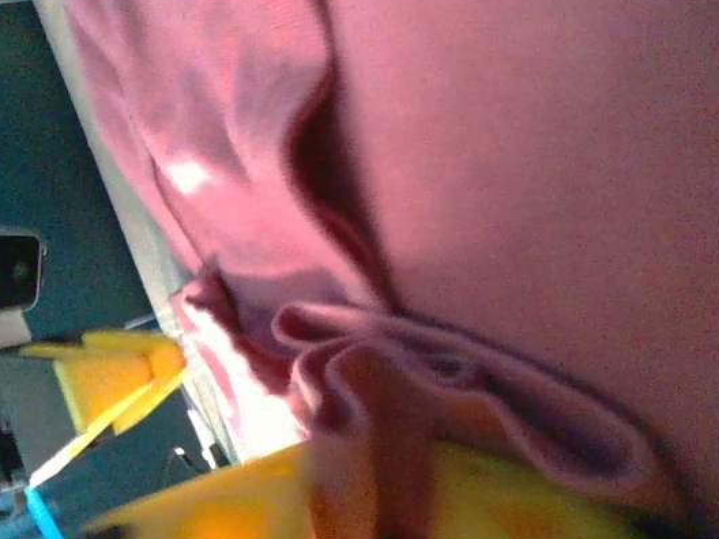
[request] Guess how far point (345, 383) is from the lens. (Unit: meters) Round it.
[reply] Somewhere near 0.09 m.
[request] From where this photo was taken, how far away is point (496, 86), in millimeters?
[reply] Point (496, 86) sits about 61 mm away.
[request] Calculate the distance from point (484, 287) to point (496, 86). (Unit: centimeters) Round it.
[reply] That's roughly 3 cm.
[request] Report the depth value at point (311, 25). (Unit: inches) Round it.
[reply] Roughly 3 in.
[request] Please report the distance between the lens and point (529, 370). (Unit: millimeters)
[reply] The depth is 72 mm.
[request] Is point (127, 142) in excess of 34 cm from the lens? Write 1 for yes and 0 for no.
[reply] 0
